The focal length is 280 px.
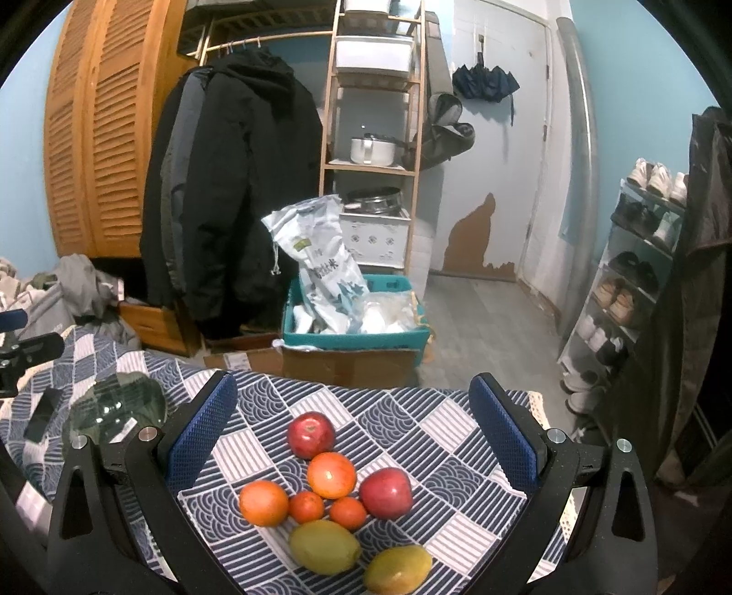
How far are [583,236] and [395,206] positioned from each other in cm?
104.7

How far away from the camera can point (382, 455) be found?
37.3 centimetres

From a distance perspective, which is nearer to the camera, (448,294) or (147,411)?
(147,411)

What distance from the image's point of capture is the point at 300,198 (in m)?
0.763

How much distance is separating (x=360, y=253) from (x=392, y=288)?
0.148 m

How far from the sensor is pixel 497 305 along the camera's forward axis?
1.499 metres

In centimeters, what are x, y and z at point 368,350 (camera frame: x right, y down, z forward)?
(3.5, 12.9, 65.7)

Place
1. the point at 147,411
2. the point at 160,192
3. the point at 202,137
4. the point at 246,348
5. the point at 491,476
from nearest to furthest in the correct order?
the point at 491,476, the point at 147,411, the point at 202,137, the point at 160,192, the point at 246,348

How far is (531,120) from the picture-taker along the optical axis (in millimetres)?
1246

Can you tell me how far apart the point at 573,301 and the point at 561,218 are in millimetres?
550

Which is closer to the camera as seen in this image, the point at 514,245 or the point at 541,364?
the point at 541,364

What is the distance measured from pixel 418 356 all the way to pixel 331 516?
49.0cm

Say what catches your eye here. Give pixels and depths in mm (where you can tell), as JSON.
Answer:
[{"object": "plate", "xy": [116, 408]}, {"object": "teal crate", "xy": [355, 337], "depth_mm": 638}, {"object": "shoe rack", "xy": [632, 284]}]

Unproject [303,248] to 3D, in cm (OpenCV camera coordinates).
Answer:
(-11.8, -11.0, 64.4)

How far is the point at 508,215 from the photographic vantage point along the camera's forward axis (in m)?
1.580

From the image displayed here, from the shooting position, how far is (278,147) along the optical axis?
669 millimetres

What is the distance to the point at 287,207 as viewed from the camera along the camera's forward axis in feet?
2.056

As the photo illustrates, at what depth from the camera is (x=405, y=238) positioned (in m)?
0.848
